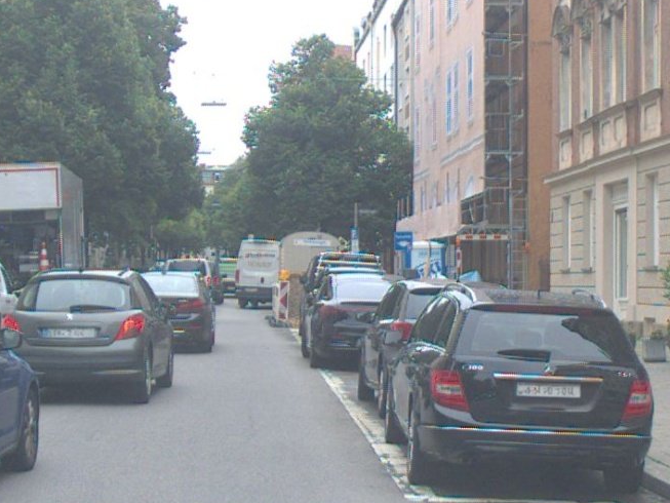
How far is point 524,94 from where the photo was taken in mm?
47987

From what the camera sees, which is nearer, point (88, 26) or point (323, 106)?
point (88, 26)

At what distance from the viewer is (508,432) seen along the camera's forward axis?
11535 millimetres

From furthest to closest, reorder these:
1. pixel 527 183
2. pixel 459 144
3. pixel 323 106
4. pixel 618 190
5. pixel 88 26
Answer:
pixel 323 106 > pixel 88 26 > pixel 459 144 > pixel 527 183 > pixel 618 190

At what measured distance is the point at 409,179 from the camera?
75428 millimetres

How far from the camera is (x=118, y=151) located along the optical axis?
5690 cm

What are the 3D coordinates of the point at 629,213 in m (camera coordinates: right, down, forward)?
(6.62, -0.83, 37.25)

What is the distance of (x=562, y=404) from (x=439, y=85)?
46.2 metres

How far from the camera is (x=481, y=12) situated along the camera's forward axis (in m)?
47.5

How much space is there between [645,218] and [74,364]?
1828cm

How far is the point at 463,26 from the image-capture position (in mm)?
51499

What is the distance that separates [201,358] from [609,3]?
13573 mm

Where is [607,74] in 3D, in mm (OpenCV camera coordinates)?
(6126, -3788, 37232)

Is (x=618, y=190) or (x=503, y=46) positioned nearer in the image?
(x=618, y=190)

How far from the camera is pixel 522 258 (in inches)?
1924

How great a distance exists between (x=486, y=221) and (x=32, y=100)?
16.9 metres

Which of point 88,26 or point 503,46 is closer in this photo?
point 503,46

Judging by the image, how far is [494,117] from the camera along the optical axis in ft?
182

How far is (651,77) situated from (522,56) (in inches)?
600

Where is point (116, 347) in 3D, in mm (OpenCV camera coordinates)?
(-2404, 1012, 18257)

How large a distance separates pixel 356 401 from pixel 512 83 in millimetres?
28426

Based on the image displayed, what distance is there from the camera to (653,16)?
33578 millimetres

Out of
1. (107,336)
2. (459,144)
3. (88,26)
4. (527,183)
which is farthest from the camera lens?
(88,26)
